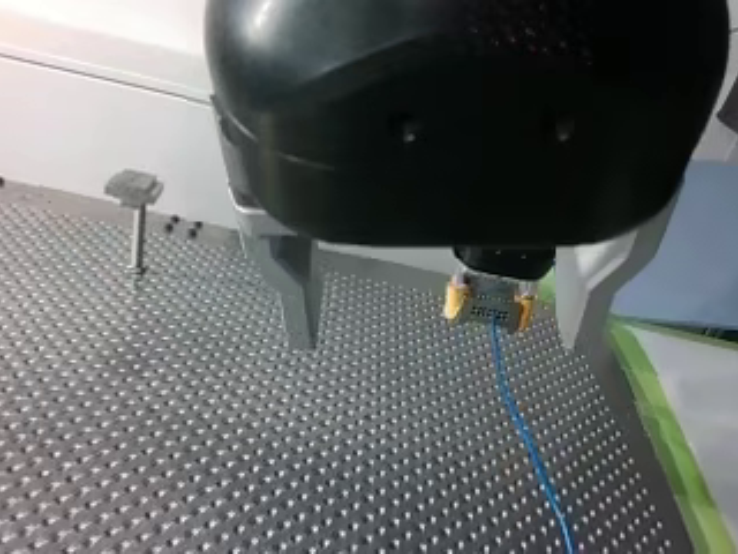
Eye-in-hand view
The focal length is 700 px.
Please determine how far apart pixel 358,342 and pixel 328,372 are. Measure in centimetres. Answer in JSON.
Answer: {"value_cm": 7.0}
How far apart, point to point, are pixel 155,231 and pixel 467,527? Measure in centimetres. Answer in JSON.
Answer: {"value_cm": 52.1}
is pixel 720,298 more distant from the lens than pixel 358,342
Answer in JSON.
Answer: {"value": true}
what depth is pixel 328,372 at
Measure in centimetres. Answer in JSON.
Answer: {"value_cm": 67.4}
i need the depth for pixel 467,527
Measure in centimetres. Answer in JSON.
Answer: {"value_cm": 53.1}
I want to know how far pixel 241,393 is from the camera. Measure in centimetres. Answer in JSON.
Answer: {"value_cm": 61.5}
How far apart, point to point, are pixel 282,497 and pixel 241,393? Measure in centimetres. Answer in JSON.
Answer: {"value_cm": 12.5}
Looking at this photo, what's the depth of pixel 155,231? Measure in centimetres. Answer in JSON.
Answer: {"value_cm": 85.0}
